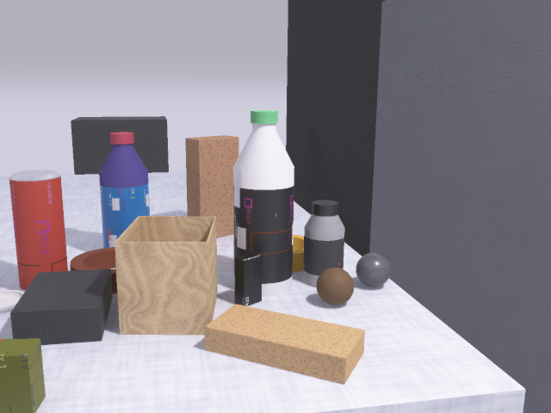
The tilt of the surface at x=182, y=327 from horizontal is 90 degrees.
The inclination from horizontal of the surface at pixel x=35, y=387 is 90 degrees.
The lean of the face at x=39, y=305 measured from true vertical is 90 degrees.
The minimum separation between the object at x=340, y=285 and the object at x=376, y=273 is 1.3 inches.
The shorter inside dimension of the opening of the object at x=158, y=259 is 3.2 inches.
